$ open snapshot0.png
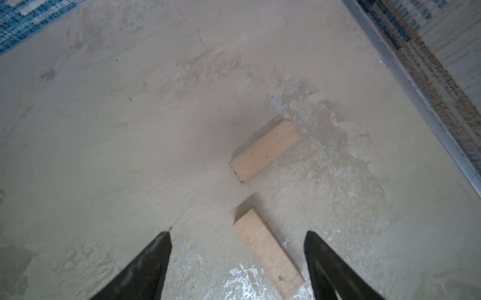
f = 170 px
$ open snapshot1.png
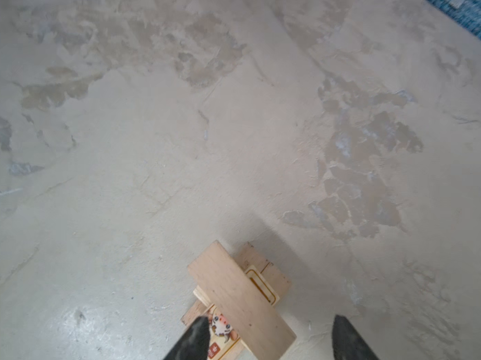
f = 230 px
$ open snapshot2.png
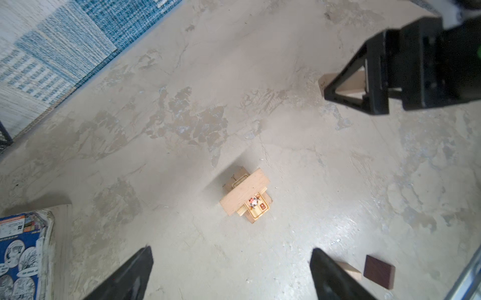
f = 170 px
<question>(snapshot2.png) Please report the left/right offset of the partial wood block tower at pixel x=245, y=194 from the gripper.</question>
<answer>My estimate is 2.3 centimeters right.</answer>
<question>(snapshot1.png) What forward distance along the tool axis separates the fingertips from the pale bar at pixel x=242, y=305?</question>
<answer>The pale bar at pixel x=242, y=305: 3.7 centimeters.</answer>
